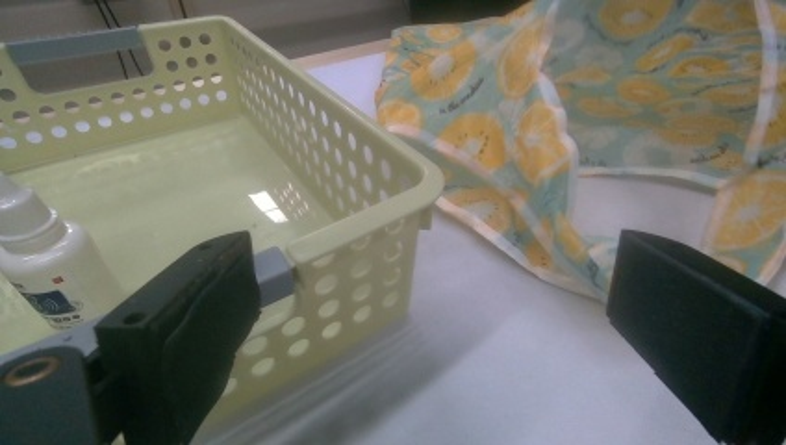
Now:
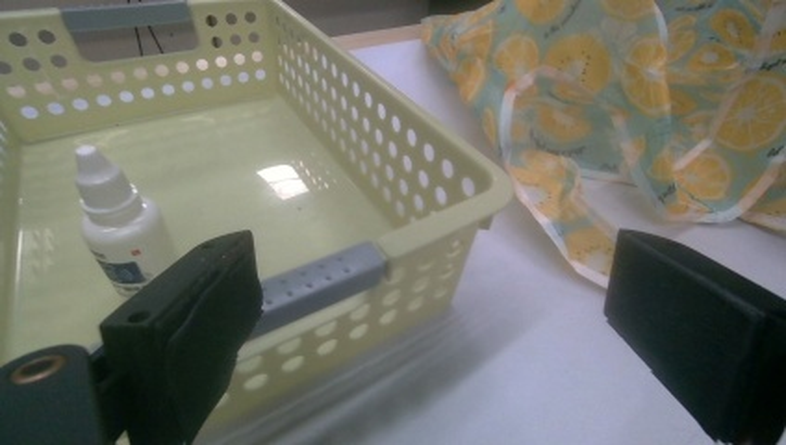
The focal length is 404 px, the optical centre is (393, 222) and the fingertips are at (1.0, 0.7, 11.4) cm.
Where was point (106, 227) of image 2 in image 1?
[23, 255]
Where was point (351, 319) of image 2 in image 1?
[284, 334]
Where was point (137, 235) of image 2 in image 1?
[58, 261]
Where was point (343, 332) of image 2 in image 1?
[279, 349]
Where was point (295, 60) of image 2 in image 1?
[250, 77]
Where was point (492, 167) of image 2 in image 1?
[421, 161]
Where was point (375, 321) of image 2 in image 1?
[316, 335]
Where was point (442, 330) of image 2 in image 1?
[399, 341]
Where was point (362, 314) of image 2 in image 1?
[297, 328]
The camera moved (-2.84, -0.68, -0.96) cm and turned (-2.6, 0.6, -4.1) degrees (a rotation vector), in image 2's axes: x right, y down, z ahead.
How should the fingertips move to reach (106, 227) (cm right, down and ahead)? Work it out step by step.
Same point in image 1: (23, 255)
Lens distortion: small
Without the rotation = (23, 255) rotated by (2.6, -0.6, 4.1) degrees = (15, 210)
Shift in x = 15 - 106 = -91 px
Pixels from centre = 15 - 393 = -378 px
Depth = (focal length * move right - pixels from centre * move ahead) / shift = (404 * (-2.84) - (-378) * (-0.96)) / (-91) = (-1147.36 - 362.88) / (-91) = -1510.24 / (-91) = 16.6 cm
Right of the camera = (x - centre x) * depth / focal length = (106 - 393) * 16.6 / 404 = -11.8 cm
Down from the camera = (y - centre y) * depth / focal length = (227 - 222) * 16.6 / 404 = 0.2 cm
From the fingertips = (right, down, depth) - fingertips = (-11.8, 0.2, 16.6) - (1.0, 0.7, 11.4) = (-12.8, -0.5, 5.2) cm
Would closing now pinch that exact spot? no
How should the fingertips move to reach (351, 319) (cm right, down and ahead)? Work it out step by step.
Same point in image 1: (284, 334)
Lens distortion: small
Without the rotation = (284, 334) rotated by (2.6, -0.6, 4.1) degrees = (274, 307)
Shift in x = 274 - 351 = -77 px
Pixels from centre = 274 - 393 = -119 px
Depth = (focal length * move right - pixels from centre * move ahead) / shift = (404 * (-2.84) - (-119) * (-0.96)) / (-77) = (-1147.36 - 114.24) / (-77) = -1261.6 / (-77) = 16.4 cm
Right of the camera = (x - centre x) * depth / focal length = (351 - 393) * 16.4 / 404 = -1.7 cm
Down from the camera = (y - centre y) * depth / focal length = (319 - 222) * 16.4 / 404 = 3.9 cm
From the fingertips = (right, down, depth) - fingertips = (-1.7, 3.9, 16.4) - (1.0, 0.7, 11.4) = (-2.7, 3.2, 5.0) cm
Would closing now pinch that exact spot? no
